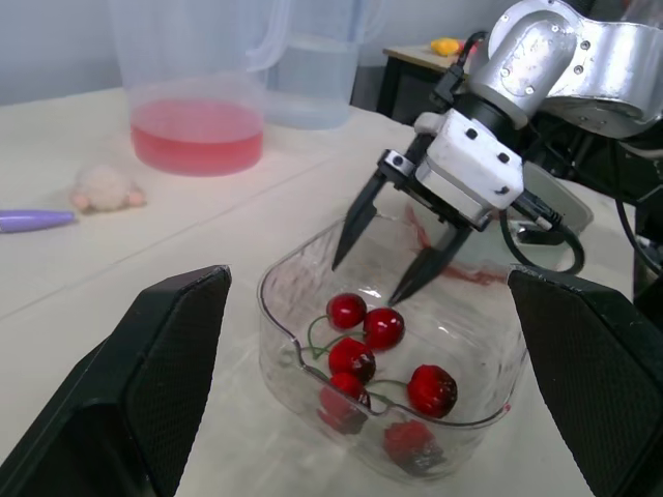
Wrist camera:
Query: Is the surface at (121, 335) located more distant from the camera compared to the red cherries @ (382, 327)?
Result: no
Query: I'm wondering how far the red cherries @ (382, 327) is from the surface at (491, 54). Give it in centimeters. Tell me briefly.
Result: approx 18.3 centimetres
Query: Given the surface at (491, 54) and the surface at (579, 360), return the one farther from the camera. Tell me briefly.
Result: It's the surface at (491, 54).
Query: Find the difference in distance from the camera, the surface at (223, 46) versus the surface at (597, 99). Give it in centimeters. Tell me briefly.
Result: The surface at (223, 46) sits 18.2 centimetres further back.
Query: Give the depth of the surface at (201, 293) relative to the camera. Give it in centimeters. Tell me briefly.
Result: Roughly 8.2 centimetres from the viewpoint.
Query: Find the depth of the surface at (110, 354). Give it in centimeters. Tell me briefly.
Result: I'd estimate 6.1 centimetres.
